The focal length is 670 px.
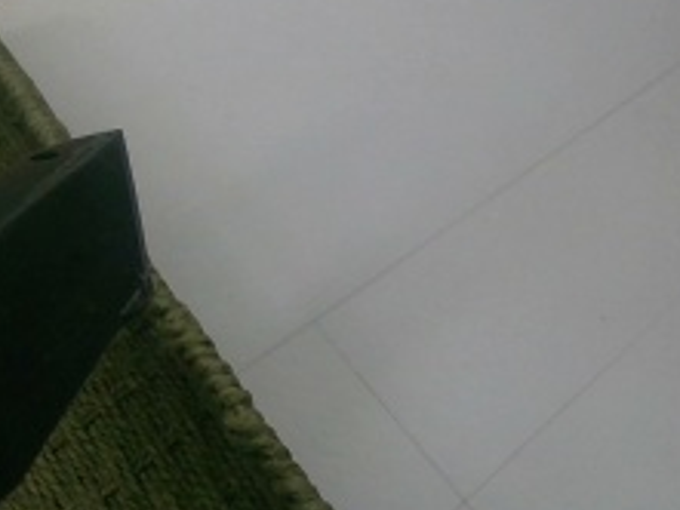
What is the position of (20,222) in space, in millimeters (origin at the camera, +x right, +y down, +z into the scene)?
(-33, -3, 71)

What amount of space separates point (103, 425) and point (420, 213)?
0.517ft

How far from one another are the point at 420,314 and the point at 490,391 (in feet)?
0.139

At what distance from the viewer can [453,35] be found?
37.1 centimetres

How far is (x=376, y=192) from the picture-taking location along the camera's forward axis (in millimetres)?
314

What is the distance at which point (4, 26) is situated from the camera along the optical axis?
1.219 ft

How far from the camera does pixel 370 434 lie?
9.93 inches

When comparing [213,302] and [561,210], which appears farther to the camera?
[561,210]

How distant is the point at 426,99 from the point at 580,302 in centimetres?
13.4

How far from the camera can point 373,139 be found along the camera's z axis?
33.1cm

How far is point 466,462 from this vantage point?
0.810 feet

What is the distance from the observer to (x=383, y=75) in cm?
35.4

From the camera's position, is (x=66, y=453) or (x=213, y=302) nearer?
(x=66, y=453)

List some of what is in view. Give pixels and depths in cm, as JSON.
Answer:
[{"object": "white sheet", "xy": [475, 133], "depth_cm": 33.2}]

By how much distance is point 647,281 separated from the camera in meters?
0.289

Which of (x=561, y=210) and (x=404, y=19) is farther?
(x=404, y=19)

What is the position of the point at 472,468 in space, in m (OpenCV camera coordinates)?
(0.049, 0.079, 0.246)
